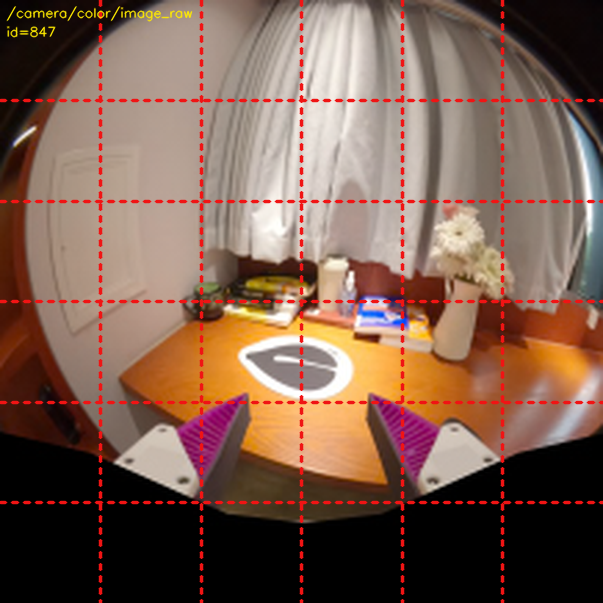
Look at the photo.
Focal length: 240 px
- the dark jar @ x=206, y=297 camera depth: 0.65 meters
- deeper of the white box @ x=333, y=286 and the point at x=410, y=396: the white box @ x=333, y=286
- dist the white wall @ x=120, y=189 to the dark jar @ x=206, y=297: 0.39 meters
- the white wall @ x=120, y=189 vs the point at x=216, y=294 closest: the white wall @ x=120, y=189
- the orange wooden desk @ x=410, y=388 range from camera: 0.47 meters
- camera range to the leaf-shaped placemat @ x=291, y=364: 0.54 meters
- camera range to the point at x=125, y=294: 0.44 meters
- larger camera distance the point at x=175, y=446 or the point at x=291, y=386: the point at x=291, y=386
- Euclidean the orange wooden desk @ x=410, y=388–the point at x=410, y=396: 0.03 meters
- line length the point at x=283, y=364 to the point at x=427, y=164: 0.60 meters
